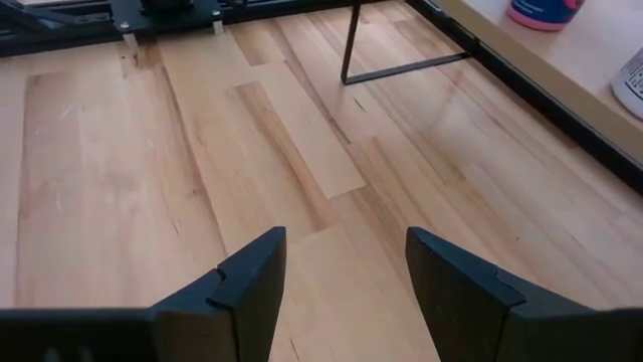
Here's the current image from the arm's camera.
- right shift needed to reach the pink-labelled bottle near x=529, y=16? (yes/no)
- yes
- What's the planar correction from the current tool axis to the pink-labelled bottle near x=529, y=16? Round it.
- 5 inches to the right, then 3 inches up
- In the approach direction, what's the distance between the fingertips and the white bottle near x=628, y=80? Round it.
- 3 inches
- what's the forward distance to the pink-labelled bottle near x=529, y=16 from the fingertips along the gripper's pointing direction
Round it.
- 5 inches
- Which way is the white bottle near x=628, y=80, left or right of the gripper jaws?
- right
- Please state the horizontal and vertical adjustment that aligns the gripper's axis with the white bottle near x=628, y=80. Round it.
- 5 inches to the right, then 2 inches up
